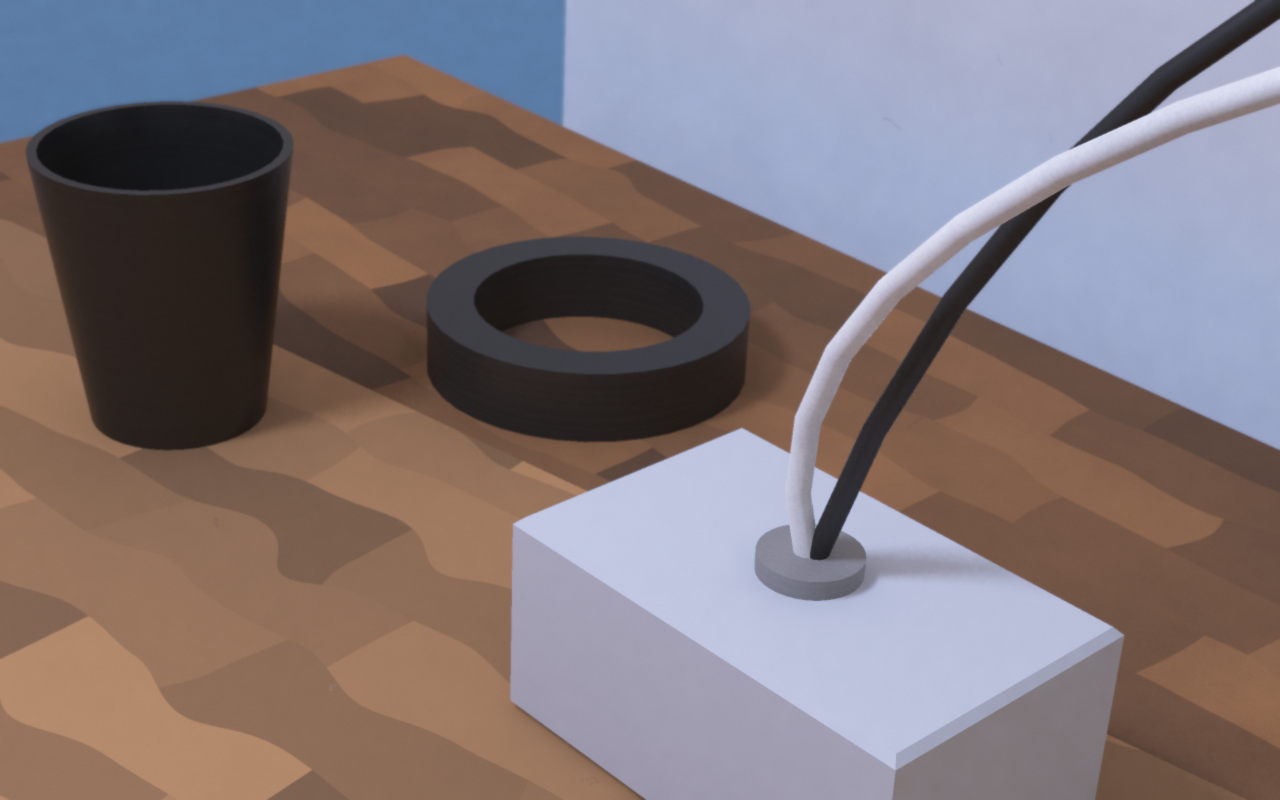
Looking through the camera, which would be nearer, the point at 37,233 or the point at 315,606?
the point at 315,606

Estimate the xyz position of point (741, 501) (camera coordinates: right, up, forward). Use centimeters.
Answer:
(2.5, -2.5, 50.8)

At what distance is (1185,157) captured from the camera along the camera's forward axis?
79.1cm

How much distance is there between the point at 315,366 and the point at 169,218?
11.0 centimetres

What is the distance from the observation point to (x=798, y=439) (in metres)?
0.461

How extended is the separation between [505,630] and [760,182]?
0.464 meters

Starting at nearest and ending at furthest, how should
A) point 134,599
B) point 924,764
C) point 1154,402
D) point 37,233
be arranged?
point 924,764 < point 134,599 < point 1154,402 < point 37,233

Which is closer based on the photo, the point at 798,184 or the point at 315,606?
the point at 315,606

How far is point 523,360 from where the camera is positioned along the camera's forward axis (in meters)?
0.645

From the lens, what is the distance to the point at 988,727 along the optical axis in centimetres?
43.9

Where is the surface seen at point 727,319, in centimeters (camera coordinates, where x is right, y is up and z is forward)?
(2.9, 2.6, 67.7)

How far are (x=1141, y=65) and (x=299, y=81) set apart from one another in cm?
37.5

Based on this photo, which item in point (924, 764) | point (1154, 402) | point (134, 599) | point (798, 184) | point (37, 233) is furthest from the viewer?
point (798, 184)

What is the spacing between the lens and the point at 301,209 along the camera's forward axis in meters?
0.806

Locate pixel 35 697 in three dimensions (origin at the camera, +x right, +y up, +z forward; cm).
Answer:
(-15.1, -7.4, 51.8)

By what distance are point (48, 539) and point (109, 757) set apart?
0.344ft

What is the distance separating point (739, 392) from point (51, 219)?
0.737 feet

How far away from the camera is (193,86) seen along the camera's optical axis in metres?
2.705

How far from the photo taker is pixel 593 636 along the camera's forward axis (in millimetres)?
486

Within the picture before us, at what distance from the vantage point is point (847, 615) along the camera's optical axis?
0.465 meters

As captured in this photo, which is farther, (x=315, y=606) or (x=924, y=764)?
(x=315, y=606)

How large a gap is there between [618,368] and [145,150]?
0.534ft

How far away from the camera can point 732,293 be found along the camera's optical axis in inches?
27.39
